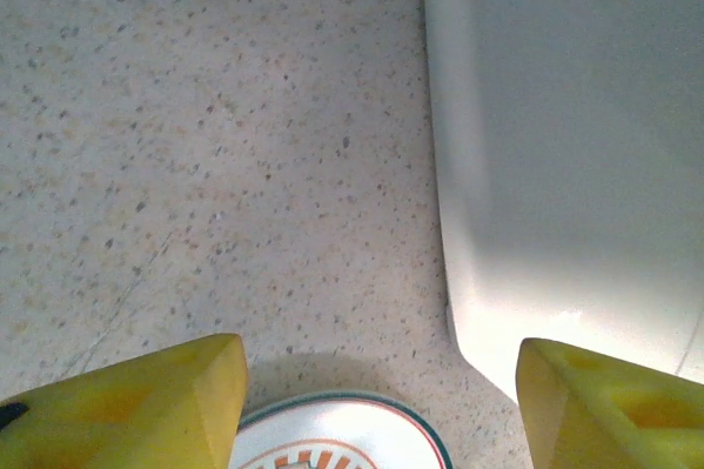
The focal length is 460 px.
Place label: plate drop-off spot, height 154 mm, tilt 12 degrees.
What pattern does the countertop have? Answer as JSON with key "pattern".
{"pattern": "speckled"}
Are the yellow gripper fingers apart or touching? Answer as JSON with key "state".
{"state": "apart"}
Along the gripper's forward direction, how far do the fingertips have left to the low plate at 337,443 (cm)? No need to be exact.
8 cm
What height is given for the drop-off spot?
154 mm
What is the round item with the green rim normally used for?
It is normally used for serving or holding food.
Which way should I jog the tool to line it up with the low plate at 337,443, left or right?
left
